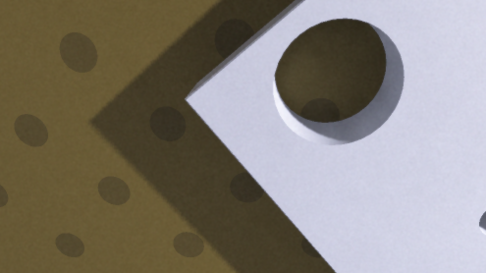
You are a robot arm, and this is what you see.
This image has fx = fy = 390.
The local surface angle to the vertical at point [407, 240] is 90°.
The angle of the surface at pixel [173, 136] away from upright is 90°.
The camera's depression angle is 68°.
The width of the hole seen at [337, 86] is 0.040 metres.
